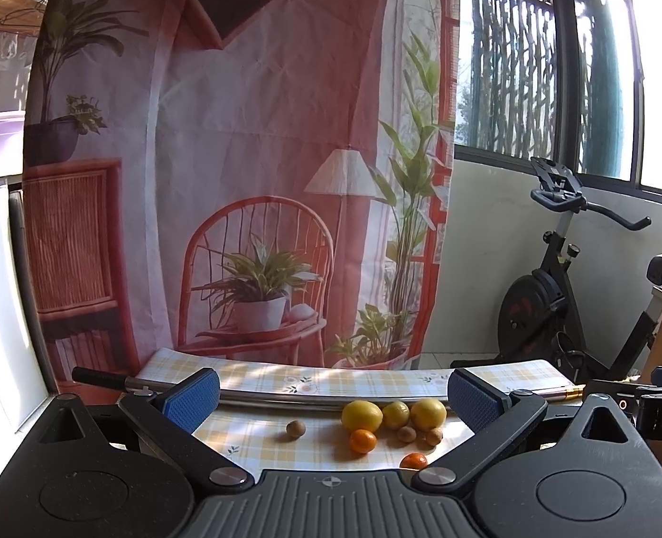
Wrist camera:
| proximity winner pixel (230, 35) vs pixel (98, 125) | Pixel (98, 125) |
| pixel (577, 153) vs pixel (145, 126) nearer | Pixel (145, 126) |
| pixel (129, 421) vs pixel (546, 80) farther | Pixel (546, 80) |
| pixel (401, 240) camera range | 111 centimetres |
